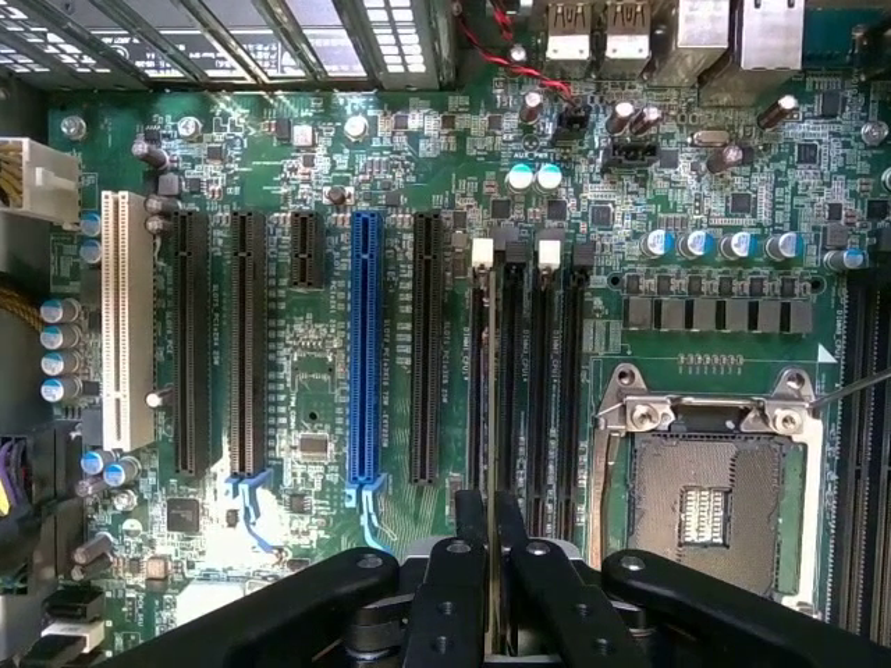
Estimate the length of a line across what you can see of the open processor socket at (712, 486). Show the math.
True size ≈ 7.7 cm
Edge pixels: (590, 482), (819, 491)
Apparent size = √((819 - 590)² + (491 - 482)²) = 229 px
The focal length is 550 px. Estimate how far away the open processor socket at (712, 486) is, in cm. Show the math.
Depth = focal length × true size / apparent size = 550 × 7.7 / 229 = 18.5 cm
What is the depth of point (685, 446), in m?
0.18
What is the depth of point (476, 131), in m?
0.18
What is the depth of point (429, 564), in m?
0.10
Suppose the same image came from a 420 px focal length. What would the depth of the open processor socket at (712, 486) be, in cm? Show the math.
Depth = focal length × true size / apparent size = 420 × 7.7 / 229 = 14.1 cm
